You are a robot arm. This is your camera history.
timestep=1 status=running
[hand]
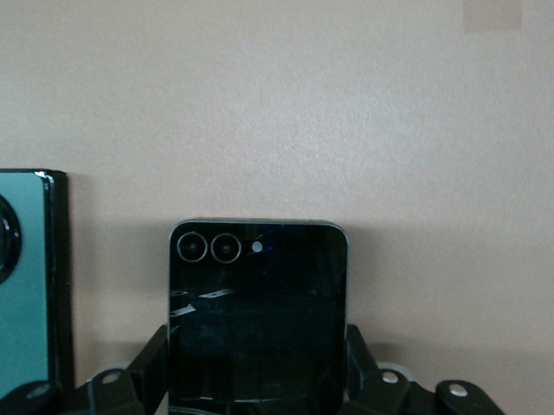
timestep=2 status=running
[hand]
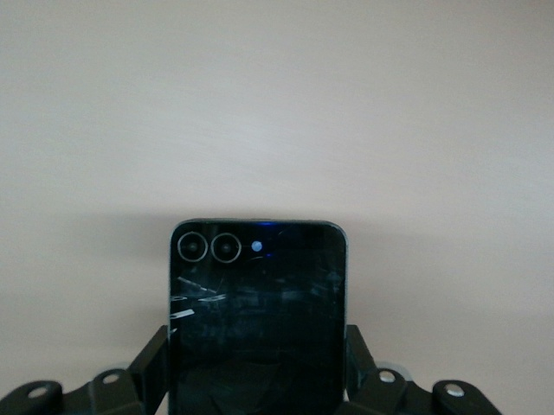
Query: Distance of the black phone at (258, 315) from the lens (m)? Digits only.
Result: 0.126
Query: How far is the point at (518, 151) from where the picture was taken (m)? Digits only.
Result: 0.229
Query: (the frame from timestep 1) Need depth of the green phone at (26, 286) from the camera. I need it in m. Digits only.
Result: 0.140
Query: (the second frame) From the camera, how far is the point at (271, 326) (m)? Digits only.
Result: 0.126
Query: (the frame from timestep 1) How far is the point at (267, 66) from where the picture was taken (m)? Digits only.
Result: 0.141
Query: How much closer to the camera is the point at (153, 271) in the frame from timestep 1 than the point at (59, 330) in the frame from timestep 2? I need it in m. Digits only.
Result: 0.068
